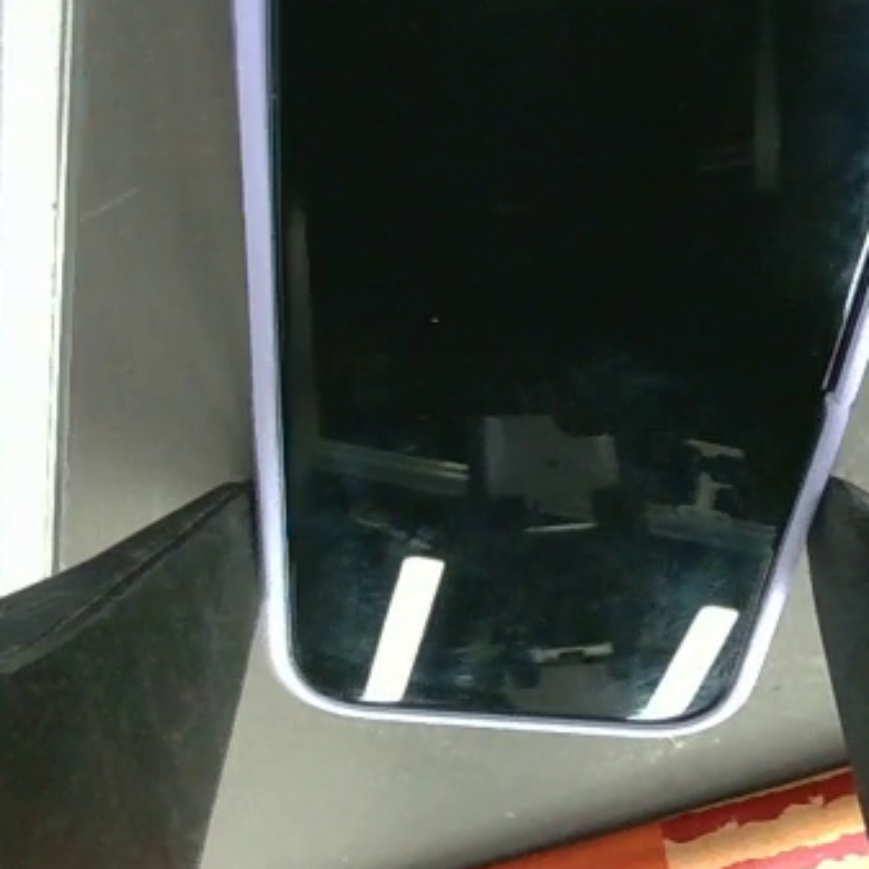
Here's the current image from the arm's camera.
How far are the pincers' tips from the phone @ (x=540, y=223)? Round it. around 0.05m
